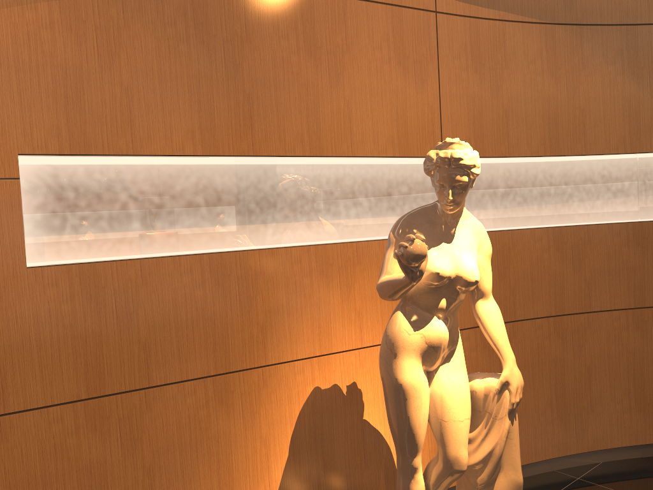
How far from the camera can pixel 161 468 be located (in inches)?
89.5

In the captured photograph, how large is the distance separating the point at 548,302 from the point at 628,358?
0.65 meters

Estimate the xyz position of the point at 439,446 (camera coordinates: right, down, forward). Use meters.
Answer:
(0.44, 0.78, 2.20)

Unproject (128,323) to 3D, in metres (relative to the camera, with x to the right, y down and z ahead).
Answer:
(-0.77, 0.30, 2.20)

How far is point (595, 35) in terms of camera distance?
3.27 meters

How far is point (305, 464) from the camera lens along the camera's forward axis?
2.59 meters

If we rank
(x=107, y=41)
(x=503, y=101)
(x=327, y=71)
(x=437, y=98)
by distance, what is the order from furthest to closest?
(x=503, y=101) > (x=437, y=98) > (x=327, y=71) > (x=107, y=41)

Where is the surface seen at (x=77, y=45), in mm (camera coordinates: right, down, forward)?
(-926, -741, 2103)

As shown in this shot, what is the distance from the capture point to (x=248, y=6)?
242cm

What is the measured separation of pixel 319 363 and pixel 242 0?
1632 millimetres

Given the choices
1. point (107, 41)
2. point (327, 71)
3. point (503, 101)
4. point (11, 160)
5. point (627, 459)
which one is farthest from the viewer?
point (627, 459)

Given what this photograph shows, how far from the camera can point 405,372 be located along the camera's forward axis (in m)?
2.13

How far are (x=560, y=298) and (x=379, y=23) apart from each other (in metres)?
1.84

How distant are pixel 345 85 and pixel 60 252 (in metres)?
1.44

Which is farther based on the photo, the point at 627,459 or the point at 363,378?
the point at 627,459

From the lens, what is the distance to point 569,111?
325 cm

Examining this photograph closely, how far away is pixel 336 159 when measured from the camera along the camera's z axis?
104 inches

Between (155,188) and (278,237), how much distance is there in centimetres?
57

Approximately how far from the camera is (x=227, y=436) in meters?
2.41

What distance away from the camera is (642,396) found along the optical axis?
134 inches

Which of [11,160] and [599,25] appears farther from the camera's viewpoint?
[599,25]

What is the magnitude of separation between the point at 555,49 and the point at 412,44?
3.12 ft

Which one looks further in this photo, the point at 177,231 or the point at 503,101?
the point at 503,101
